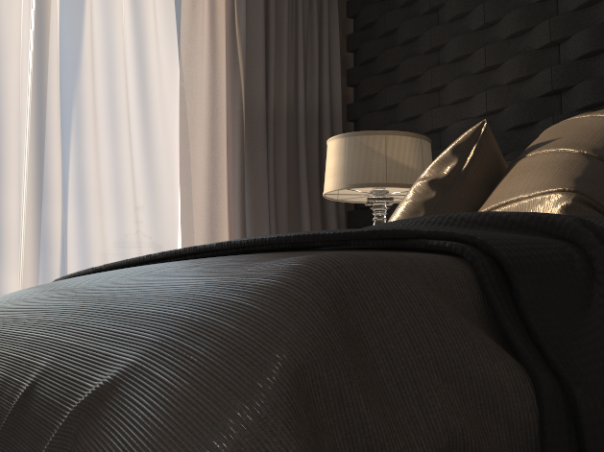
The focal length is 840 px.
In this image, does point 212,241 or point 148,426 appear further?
point 212,241

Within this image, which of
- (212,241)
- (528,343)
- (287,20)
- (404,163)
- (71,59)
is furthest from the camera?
(287,20)

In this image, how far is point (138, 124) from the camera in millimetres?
4129

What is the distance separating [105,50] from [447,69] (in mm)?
1605

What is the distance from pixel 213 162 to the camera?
4.26 m

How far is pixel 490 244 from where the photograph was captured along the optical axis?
0.72 meters

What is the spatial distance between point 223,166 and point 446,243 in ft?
11.7

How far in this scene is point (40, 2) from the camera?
386 cm

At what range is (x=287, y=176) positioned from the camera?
14.7ft

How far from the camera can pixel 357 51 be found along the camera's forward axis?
4.65 meters

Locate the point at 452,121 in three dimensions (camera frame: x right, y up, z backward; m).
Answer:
(0.70, 0.48, -3.85)

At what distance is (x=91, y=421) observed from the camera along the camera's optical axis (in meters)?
0.64

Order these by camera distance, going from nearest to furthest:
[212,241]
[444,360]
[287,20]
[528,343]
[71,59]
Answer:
[444,360] < [528,343] < [71,59] < [212,241] < [287,20]

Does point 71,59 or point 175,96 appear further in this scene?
point 175,96

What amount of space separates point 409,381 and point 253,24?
4059mm

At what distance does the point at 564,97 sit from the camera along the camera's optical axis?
127 inches

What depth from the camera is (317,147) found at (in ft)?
15.2

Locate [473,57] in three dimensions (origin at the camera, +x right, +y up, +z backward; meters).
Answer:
(0.77, 0.76, -3.72)

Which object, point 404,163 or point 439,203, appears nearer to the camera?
point 439,203

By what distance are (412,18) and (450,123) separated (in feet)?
2.11

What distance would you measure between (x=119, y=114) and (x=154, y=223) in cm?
53

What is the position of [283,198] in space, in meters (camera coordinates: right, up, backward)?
(-0.09, 0.15, -4.46)

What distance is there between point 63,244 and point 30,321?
2.82 m
